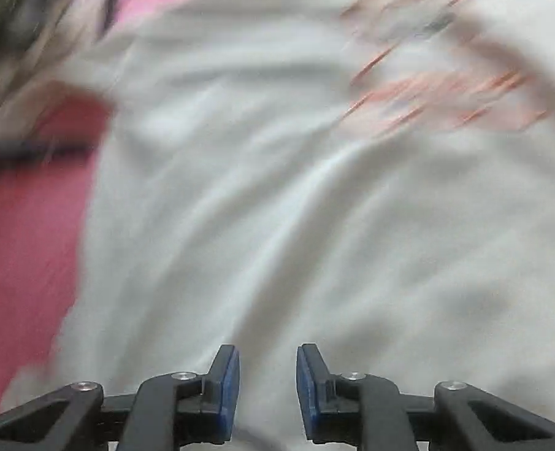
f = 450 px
The distance between the lens and the spot at (222, 45) is 15.6 inches.
The distance from the camera to the spot at (135, 220) is 12.3 inches.
Looking through the camera, the spot at (237, 13) is about 16.3 inches away.
